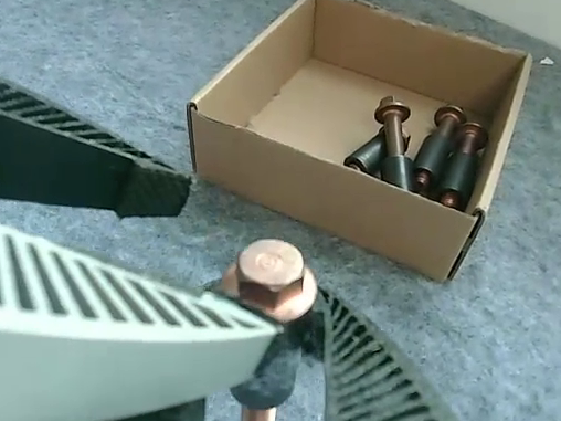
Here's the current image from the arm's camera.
The black sleeve at column 272, row 375 is farther from the camera than pixel column 168, row 383 by 41 millimeters.
Along the camera's viewing axis, the cardboard box at column 317, row 187 is 242 millimeters out.
Of pixel column 378, row 132 and pixel column 489, row 341, the more distant from the viewpoint is pixel column 378, row 132.
Pixel column 308, row 410 sits 203 millimeters from the camera.
Along the camera's viewing axis, pixel column 292, row 351 is 111 millimeters out.
In camera coordinates, pixel column 404, row 221 has a depth of 231 millimeters.
Seen from the camera, pixel column 144, row 397 lies at a depth of 71 millimeters.
The 3D distance between the cardboard box at column 317, row 187 and the black sleeve at column 272, row 375 comes to 138 millimeters.
